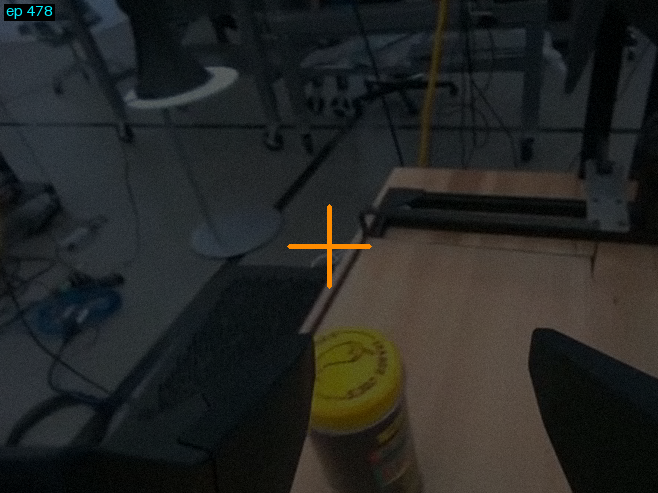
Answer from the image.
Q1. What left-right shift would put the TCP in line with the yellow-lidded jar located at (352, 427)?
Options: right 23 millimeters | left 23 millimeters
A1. left 23 millimeters

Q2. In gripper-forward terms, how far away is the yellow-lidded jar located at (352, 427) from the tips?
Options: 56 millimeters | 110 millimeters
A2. 56 millimeters

